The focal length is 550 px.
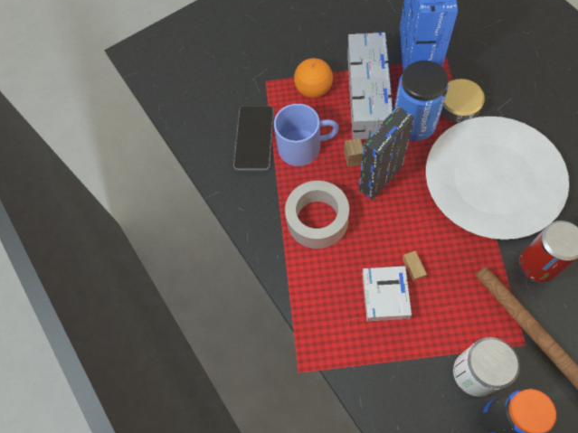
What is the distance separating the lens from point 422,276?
0.95 meters

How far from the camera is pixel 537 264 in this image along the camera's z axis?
89.9cm

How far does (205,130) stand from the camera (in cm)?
112.7

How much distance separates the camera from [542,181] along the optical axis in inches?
40.15

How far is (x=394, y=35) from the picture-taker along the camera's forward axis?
46.89 inches

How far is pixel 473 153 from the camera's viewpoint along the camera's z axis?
3.469 feet

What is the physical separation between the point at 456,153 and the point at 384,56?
235 mm

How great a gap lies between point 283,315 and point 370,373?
0.577 feet

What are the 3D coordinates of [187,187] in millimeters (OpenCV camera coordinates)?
(-341, -97, 1865)

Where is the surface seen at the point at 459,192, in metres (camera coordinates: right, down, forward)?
(0.317, -0.045, 1.027)

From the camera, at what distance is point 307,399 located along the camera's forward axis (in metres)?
1.56

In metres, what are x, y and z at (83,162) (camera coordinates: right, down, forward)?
(-0.716, -0.189, 1.935)

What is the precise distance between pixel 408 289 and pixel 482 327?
136mm

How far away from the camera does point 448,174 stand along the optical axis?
3.407 feet

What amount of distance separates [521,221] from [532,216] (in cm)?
2.3

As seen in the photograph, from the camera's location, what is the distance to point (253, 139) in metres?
1.10

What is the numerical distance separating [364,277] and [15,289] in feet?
4.25
